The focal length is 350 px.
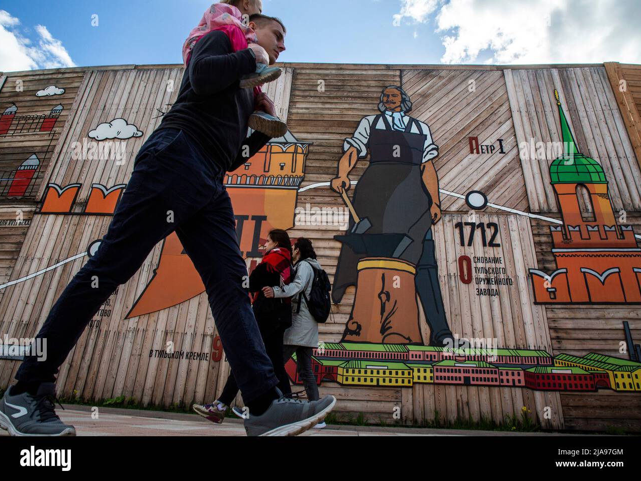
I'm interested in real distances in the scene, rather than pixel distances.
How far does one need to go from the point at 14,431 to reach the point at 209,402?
4112 millimetres

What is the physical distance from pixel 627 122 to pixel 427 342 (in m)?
5.32

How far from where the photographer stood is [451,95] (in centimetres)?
652

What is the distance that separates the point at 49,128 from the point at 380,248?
262 inches

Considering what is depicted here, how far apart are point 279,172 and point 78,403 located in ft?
14.7

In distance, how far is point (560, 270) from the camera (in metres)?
5.26

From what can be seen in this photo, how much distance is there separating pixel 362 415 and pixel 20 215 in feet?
21.6

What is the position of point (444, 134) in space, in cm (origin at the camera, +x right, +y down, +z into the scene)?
(220, -187, 622)

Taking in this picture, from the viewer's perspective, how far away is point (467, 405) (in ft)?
15.3

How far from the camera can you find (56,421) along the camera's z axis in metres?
1.18

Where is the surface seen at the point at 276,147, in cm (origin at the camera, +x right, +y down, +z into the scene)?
(-77, -165, 626)

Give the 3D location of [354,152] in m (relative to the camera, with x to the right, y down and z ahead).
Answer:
(0.59, -1.52, 6.11)

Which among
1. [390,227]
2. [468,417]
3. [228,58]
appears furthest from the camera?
[390,227]

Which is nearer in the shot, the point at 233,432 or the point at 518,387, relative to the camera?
the point at 233,432

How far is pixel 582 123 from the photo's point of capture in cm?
617

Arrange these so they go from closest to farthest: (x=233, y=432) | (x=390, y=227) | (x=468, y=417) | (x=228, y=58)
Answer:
(x=228, y=58), (x=233, y=432), (x=468, y=417), (x=390, y=227)

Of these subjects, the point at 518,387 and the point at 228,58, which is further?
the point at 518,387

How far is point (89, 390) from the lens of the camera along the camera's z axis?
502 cm

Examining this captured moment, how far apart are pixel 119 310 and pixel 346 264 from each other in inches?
139

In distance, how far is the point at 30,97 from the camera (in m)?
7.18

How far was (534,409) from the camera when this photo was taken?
4630mm

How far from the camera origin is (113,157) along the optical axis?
21.1 feet

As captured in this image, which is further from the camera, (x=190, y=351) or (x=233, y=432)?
(x=190, y=351)
